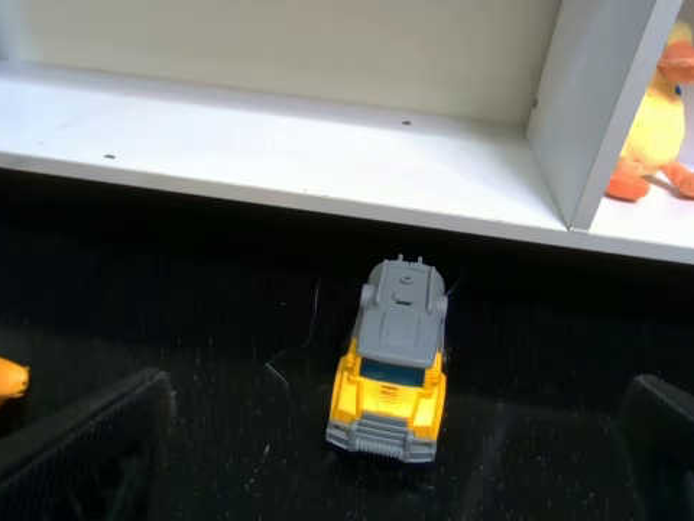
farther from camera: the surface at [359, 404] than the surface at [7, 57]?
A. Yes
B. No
B
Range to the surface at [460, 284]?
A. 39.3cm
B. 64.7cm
A
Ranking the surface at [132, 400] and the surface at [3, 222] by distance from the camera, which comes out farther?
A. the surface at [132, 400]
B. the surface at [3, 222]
B
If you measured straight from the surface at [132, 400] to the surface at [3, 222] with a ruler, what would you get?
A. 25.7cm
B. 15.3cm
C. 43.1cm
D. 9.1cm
C
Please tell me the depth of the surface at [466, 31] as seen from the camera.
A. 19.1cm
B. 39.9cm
B
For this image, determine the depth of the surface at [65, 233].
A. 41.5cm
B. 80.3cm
A
